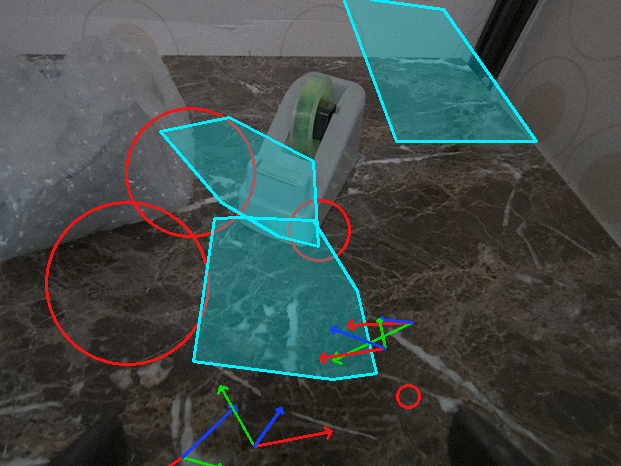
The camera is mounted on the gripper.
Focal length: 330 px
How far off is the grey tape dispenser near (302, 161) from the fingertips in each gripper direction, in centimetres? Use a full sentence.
In gripper coordinates, the offset from the fingertips to the grey tape dispenser near (302, 161) is 0.8 centimetres to the right, 3.5 centimetres up and 14.8 centimetres forward.
